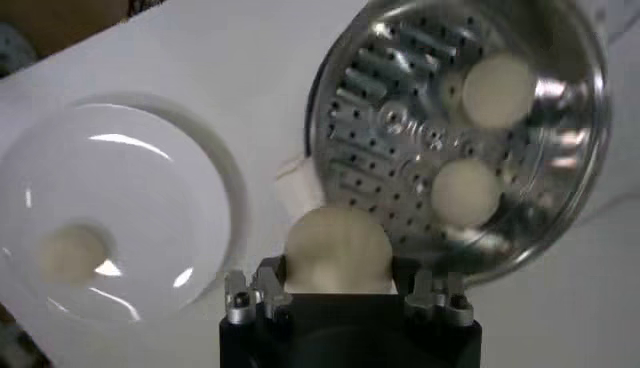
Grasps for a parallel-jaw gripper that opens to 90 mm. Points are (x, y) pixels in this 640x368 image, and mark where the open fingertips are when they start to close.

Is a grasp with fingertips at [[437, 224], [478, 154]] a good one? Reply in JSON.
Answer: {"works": true}

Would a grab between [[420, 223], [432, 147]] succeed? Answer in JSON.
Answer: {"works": false, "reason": "misses"}

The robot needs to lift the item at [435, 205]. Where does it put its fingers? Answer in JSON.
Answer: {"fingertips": [[444, 227], [477, 154]]}

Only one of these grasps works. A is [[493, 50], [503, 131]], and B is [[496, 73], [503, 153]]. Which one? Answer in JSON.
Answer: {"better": "A", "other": "finger_hits_object"}

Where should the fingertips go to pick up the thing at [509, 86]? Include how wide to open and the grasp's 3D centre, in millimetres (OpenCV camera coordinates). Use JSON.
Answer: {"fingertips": [[493, 49], [494, 135]], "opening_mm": 90, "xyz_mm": [184, -99, 352]}

